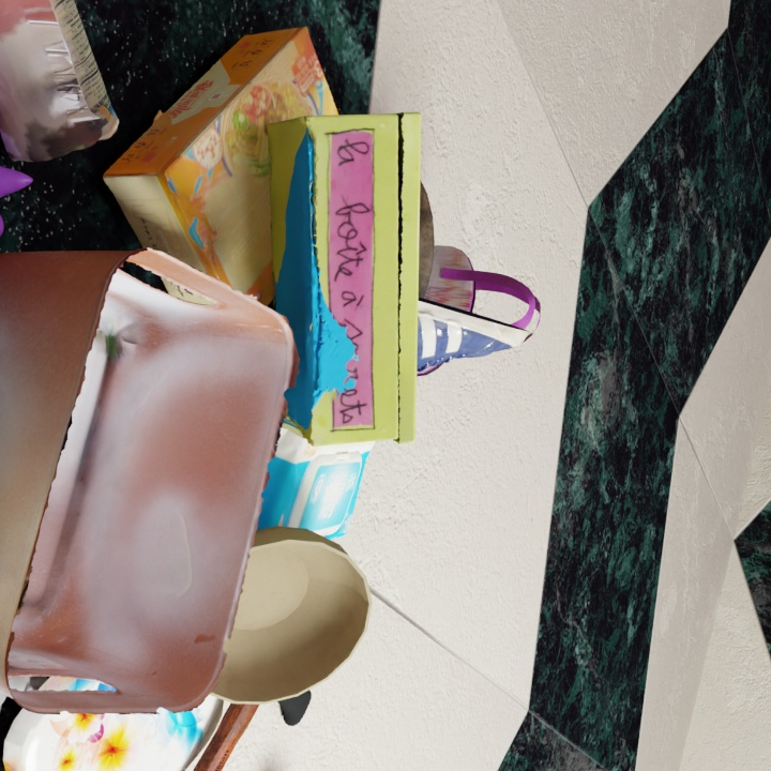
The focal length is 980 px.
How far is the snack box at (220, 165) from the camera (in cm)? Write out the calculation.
Opposite edges: (298, 28), (211, 277)
Actual size: about 20.3 cm
Size in pixels = sqrt((298 - 211)^2 + (277 - 28)^2) = 264 px
Depth = focal length * actual size / size in pixels = 980 * 20.3 / 264 = 75.4 cm
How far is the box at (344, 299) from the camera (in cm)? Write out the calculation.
Opposite edges: (344, 115), (344, 443)
Actual size: about 23.0 cm
Size in pixels = 443 - 115 = 328 px
Depth = focal length * actual size / size in pixels = 980 * 23.0 / 328 = 68.7 cm
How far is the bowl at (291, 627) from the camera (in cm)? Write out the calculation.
Opposite edges: (303, 530), (257, 704)
Actual size: about 13.8 cm
Size in pixels = sqrt((303 - 257)^2 + (704 - 530)^2) = 180 px
Depth = focal length * actual size / size in pixels = 980 * 13.8 / 180 = 75.1 cm
